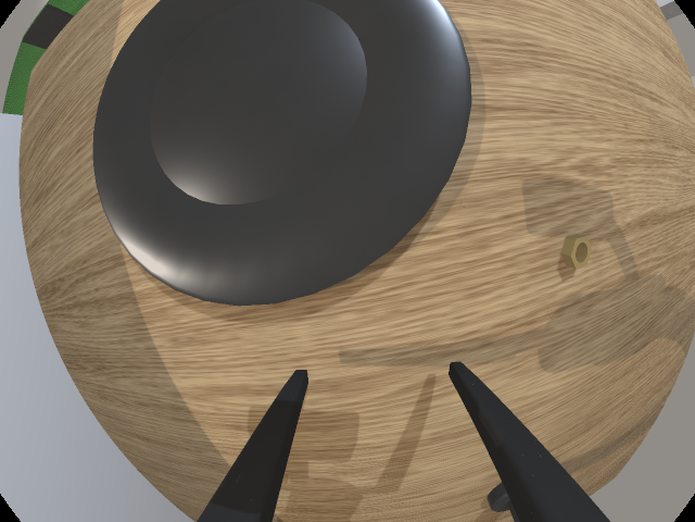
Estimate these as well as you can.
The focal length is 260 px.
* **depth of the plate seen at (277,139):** 11 cm
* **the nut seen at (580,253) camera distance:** 12 cm
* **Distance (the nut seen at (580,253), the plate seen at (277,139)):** 19 cm
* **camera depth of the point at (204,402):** 16 cm
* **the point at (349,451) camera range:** 16 cm
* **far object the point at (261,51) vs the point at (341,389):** the point at (341,389)
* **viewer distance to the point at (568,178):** 11 cm
